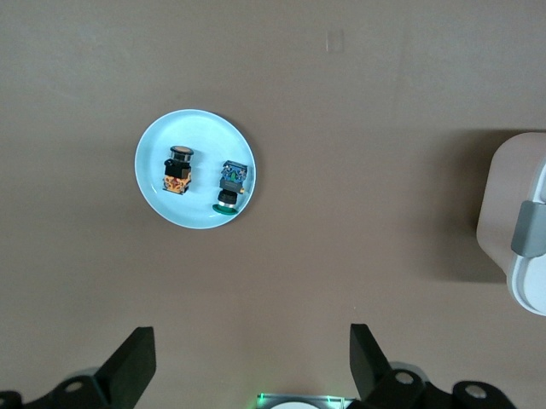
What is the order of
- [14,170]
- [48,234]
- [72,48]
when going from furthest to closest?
[48,234], [14,170], [72,48]

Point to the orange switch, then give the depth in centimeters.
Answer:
(177, 170), 48.8 centimeters

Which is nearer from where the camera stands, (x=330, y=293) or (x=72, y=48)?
(x=72, y=48)

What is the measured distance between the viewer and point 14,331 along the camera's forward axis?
63.5 centimetres

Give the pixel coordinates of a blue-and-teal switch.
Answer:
[231, 185]

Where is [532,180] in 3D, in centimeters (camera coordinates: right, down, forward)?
(28.7, -3.1, 36.6)

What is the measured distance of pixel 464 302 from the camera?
579 millimetres

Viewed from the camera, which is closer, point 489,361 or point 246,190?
point 246,190

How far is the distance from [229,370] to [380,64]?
60.2 centimetres

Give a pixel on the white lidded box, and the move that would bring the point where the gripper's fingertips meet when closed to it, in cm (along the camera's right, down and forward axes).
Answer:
(515, 213), offset (29.7, -5.6, 22.8)

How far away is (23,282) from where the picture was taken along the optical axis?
599 mm

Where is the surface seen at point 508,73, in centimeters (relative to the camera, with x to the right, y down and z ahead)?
(32.5, -18.8, 45.8)

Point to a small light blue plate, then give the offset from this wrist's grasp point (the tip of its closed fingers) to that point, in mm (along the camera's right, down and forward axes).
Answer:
(202, 129), offset (-99, -181, 331)

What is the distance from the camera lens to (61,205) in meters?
0.55

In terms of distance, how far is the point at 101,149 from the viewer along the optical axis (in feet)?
1.69

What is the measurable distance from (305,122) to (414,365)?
1.645 feet

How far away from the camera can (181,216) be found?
53.7 cm

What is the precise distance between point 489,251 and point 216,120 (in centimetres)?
44.4

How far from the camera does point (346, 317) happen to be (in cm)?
59.7

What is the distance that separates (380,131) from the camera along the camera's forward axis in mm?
491

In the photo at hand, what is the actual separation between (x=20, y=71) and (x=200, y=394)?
652mm
